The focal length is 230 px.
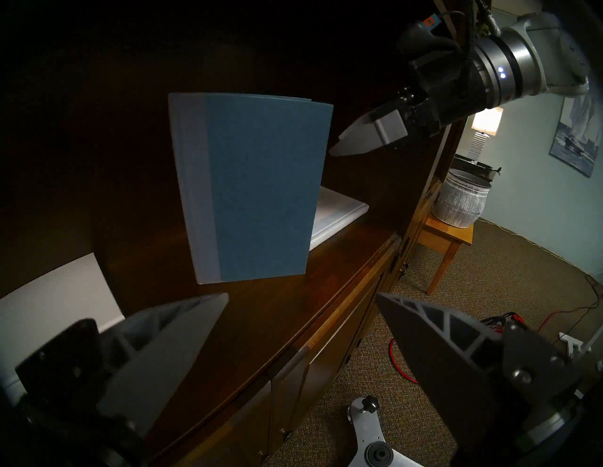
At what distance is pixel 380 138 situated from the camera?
202 mm

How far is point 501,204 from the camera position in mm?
2317

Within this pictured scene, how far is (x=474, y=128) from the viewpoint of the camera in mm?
2013

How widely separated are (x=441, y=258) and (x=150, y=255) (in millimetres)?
1983

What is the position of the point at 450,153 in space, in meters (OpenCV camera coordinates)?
(0.595, -0.324, 0.845)

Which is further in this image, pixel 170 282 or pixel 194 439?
pixel 170 282

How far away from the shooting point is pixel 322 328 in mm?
300

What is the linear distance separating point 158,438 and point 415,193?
54.9 cm

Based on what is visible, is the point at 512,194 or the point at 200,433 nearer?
the point at 200,433

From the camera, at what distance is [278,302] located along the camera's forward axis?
310mm

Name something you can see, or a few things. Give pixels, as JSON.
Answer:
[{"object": "blue book", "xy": [258, 189]}]

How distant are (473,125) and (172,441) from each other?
2.905m

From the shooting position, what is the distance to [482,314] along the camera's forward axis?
1320 millimetres

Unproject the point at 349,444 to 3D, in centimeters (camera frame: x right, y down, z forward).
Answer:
(17.9, 77.5, 72.5)

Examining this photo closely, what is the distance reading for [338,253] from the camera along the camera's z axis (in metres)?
0.417

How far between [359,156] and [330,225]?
7.83 inches

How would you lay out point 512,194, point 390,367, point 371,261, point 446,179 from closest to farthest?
point 371,261, point 390,367, point 446,179, point 512,194

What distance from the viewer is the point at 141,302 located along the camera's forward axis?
0.905 feet
